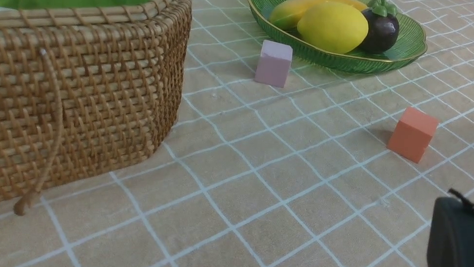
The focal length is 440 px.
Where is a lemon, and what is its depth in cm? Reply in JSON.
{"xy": [331, 27], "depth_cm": 52.9}
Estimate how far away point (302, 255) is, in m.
0.316
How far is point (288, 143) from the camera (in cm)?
41.6
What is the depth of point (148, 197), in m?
0.321
